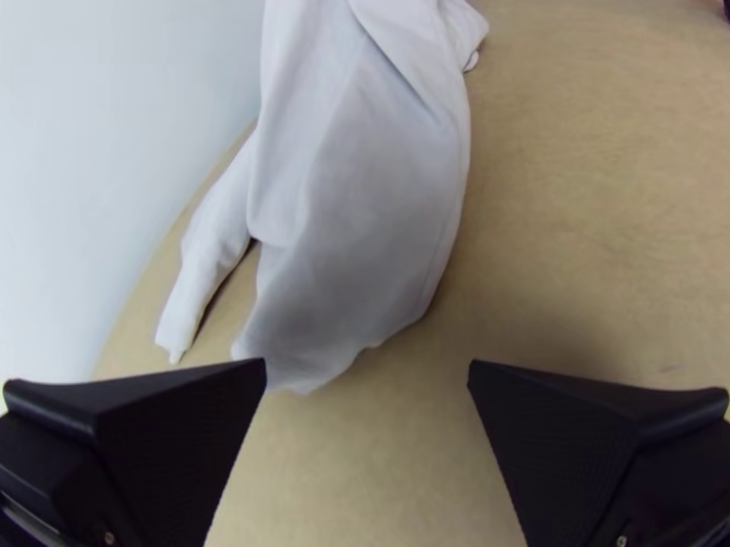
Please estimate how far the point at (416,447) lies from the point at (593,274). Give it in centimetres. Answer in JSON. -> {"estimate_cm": 10.2}
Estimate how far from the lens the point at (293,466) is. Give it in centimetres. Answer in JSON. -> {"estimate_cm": 14.4}
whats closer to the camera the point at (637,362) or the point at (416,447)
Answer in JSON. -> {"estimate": "point at (637,362)"}
